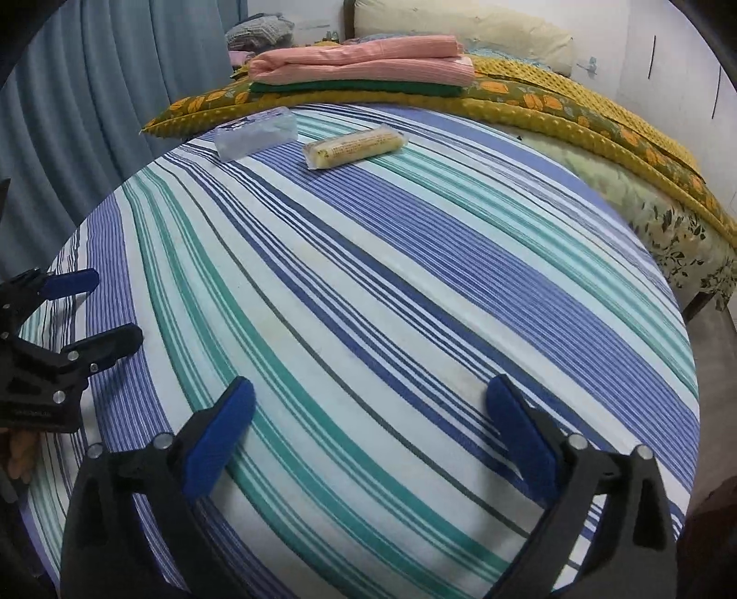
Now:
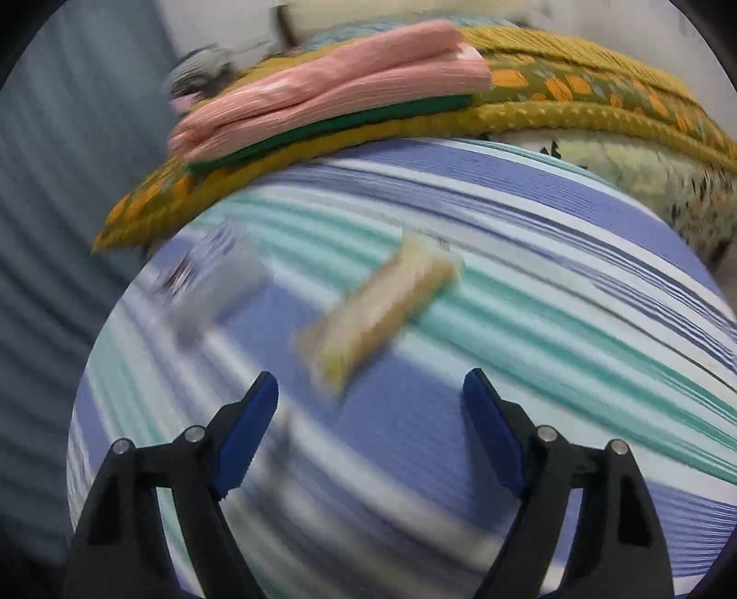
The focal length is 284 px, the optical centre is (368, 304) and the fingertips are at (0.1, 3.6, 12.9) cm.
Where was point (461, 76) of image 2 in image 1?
[455, 73]
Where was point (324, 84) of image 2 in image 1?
[364, 56]
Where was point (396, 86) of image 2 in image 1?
[408, 69]
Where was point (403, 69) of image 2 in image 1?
[417, 60]
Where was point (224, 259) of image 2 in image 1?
[274, 117]
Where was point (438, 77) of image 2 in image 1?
[439, 70]
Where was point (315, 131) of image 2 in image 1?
[346, 86]
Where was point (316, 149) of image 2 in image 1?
[345, 97]
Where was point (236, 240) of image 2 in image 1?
[285, 113]
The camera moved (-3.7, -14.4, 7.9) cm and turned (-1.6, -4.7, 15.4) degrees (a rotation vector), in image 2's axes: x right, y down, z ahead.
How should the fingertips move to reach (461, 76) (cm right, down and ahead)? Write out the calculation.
Same point in image 1: (455, 73)
Lens distortion: too large to triangulate
Depth: about 18.8 cm
Right of the camera: about 8.6 cm
Down from the camera: about -21.1 cm
Offset = (right, down, depth) - fingertips = (8.6, -21.1, 18.8) - (0.1, 3.6, 12.9) = (8.5, -24.7, 5.9) cm
Is that point where the fingertips would close? no
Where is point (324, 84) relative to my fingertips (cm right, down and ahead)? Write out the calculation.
Same point in image 1: (364, 56)
Lens distortion: too large to triangulate
Depth: about 20.3 cm
Right of the camera: about -4.1 cm
Down from the camera: about -20.6 cm
Offset = (right, down, depth) - fingertips = (-4.1, -20.6, 20.3) - (0.1, 3.6, 12.9) = (-4.2, -24.2, 7.4) cm
Is that point where the fingertips would close? no
